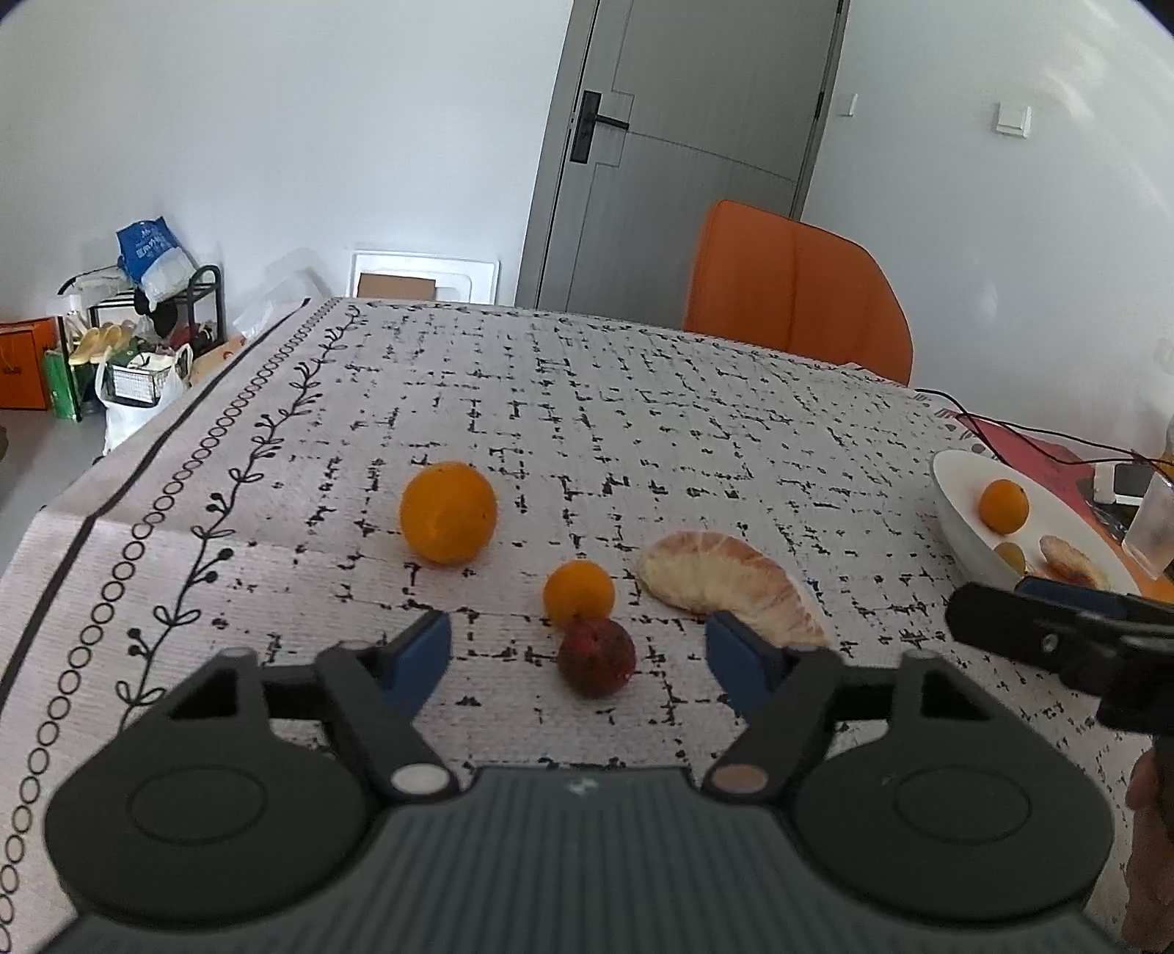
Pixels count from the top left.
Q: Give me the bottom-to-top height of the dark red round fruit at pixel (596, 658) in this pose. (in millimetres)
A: 18 millimeters
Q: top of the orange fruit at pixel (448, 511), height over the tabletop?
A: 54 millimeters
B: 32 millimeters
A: B: 32 millimeters
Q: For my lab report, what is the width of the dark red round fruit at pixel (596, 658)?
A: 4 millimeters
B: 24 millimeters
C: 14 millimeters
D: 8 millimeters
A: B: 24 millimeters
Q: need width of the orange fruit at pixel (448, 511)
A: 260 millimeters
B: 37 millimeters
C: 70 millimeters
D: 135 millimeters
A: B: 37 millimeters
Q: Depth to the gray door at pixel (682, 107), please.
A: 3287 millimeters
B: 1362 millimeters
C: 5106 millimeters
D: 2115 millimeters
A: B: 1362 millimeters
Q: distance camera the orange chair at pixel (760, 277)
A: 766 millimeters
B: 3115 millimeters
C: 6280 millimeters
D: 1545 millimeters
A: A: 766 millimeters
